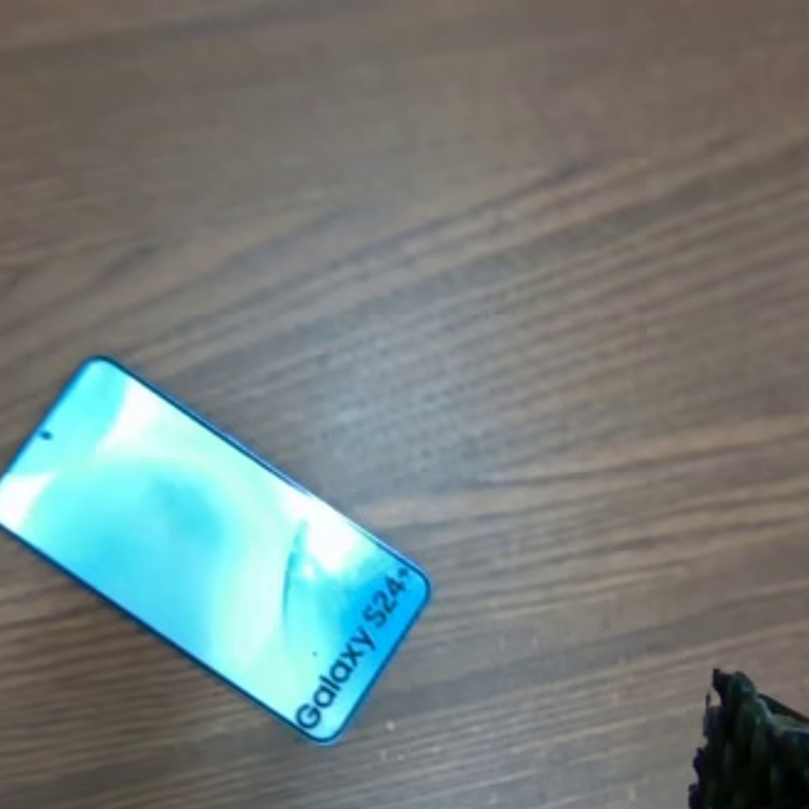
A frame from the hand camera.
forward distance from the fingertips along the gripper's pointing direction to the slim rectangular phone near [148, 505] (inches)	7.3
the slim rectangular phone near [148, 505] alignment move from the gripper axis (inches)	2.7 left, then 3.1 down
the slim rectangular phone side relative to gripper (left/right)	left
